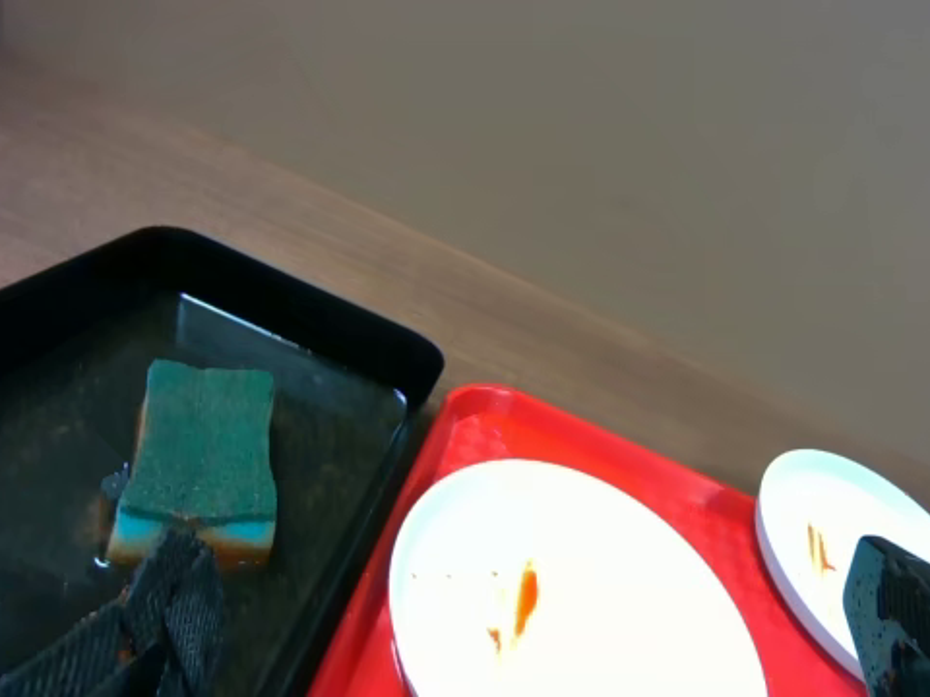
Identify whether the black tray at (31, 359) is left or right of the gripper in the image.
Left.
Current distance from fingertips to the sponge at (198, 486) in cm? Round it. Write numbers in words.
Twenty centimetres.
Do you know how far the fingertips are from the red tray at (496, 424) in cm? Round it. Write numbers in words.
Thirty-one centimetres.
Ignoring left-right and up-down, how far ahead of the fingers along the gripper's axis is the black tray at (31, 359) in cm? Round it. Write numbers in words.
Nineteen centimetres.
